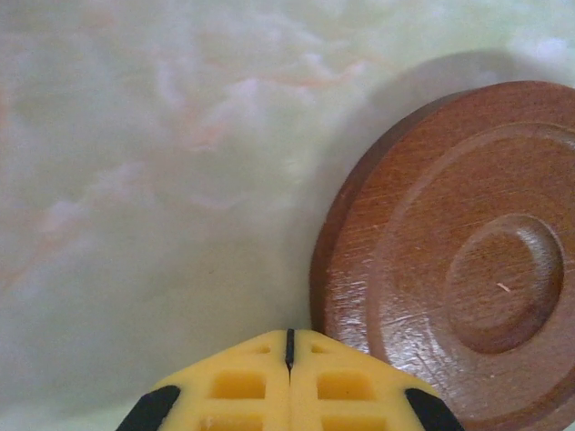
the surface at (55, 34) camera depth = 7.2 centimetres
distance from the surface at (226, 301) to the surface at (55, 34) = 6.9 centimetres
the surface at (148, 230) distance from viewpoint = 8.2 centimetres
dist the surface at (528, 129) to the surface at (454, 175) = 2.5 centimetres
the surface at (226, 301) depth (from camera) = 9.0 centimetres
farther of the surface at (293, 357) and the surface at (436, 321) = The surface at (436, 321)
